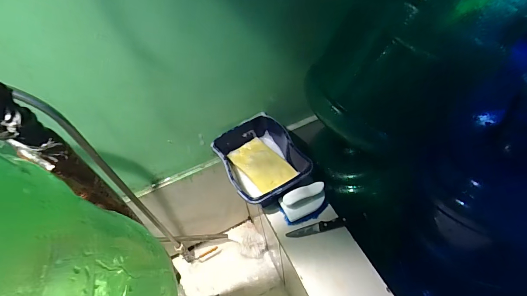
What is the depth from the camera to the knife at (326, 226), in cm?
60.4
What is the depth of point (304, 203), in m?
0.590
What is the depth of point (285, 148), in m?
0.637
